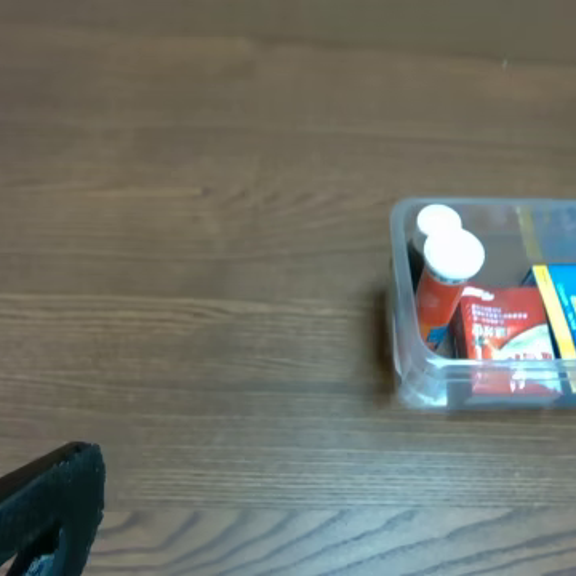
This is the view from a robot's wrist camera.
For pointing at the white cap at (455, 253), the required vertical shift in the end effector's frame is down.
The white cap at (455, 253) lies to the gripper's right.
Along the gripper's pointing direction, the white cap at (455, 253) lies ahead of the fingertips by 0.203 metres.
